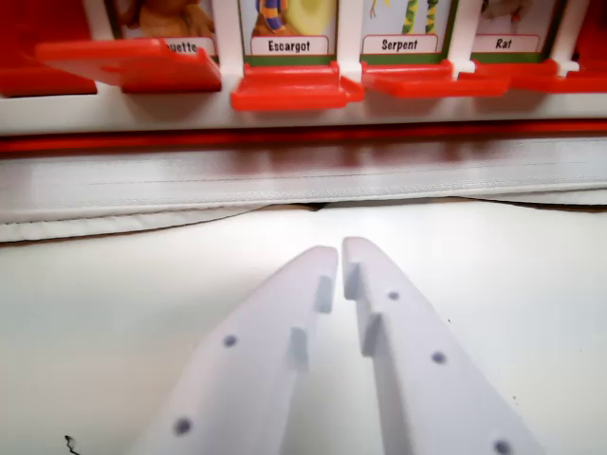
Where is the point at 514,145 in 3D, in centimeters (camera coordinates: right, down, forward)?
(7.0, -2.3, 11.0)

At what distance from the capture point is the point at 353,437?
0.107 m

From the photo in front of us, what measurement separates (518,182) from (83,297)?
0.151m

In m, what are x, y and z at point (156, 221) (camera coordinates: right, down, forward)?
(-0.049, 0.002, 0.108)

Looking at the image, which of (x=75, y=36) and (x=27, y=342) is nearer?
(x=75, y=36)

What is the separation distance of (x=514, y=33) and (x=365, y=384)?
0.120m

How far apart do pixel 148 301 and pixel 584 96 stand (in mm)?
153

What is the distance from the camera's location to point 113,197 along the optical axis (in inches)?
3.97

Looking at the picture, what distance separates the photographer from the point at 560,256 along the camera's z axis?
124 mm

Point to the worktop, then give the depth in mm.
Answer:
(114, 313), 109 mm

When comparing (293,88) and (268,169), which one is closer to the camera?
(293,88)

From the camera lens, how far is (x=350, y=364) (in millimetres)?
113

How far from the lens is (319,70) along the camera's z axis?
9.1 centimetres

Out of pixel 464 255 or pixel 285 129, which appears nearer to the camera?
pixel 285 129

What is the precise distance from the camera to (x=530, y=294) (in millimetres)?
121

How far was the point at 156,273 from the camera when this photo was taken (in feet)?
0.371

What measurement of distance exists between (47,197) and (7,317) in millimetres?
44

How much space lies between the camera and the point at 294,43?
0.094m
